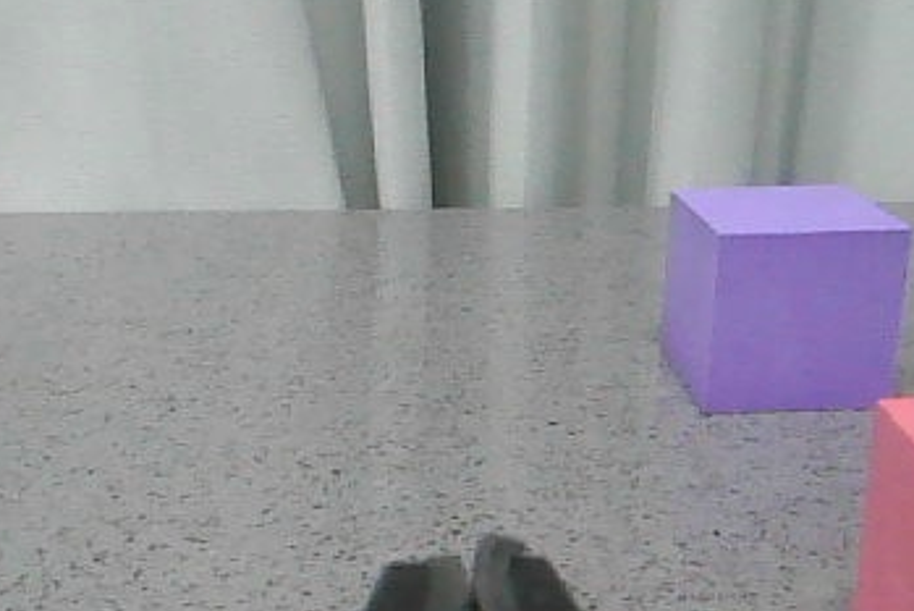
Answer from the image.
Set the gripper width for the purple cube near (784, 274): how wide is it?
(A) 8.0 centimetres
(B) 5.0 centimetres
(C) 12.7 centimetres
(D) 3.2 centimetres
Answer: (A)
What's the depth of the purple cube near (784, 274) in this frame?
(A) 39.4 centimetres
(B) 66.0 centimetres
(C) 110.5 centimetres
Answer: (A)
